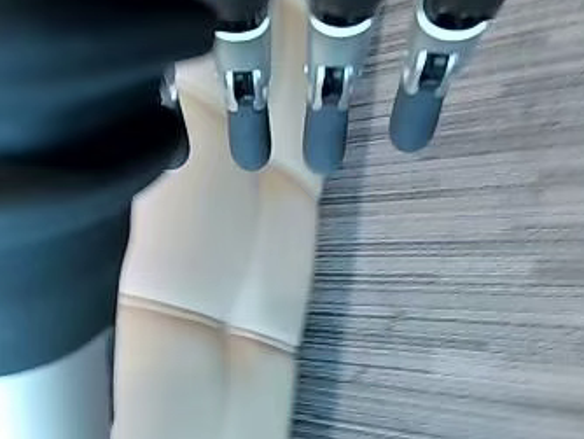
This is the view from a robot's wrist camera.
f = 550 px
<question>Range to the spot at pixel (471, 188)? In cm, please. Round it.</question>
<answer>Approximately 68 cm.</answer>
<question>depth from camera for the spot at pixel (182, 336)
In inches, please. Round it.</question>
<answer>Approximately 17 in.</answer>
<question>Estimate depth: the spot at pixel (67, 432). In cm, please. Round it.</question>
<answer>Approximately 7 cm.</answer>
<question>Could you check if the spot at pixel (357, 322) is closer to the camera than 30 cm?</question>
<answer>Nope.</answer>
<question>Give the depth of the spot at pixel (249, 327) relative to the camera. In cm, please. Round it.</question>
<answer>Approximately 53 cm.</answer>
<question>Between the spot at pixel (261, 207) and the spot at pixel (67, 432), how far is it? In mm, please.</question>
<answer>Approximately 487 mm.</answer>
